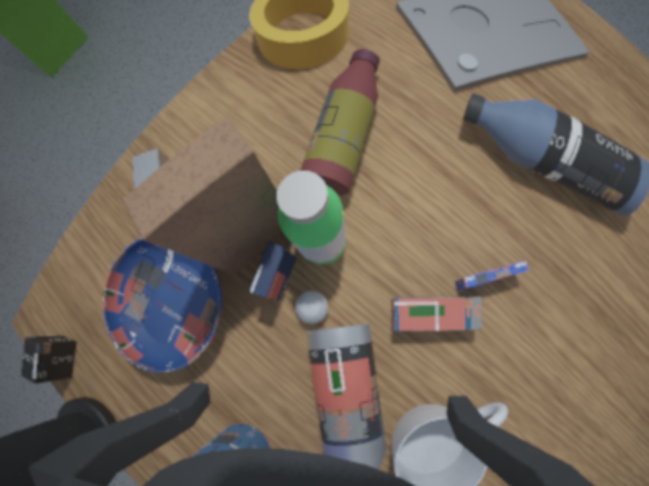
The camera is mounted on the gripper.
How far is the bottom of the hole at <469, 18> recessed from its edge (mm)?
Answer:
6
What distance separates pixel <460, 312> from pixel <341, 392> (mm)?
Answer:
123
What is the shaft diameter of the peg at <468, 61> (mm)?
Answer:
21
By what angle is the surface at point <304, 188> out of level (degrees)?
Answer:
0
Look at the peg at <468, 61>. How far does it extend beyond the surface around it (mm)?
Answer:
7
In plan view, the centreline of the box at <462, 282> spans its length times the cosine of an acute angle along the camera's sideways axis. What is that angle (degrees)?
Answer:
14
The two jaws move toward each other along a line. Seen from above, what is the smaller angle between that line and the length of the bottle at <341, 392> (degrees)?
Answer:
80
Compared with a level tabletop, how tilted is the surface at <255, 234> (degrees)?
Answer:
90
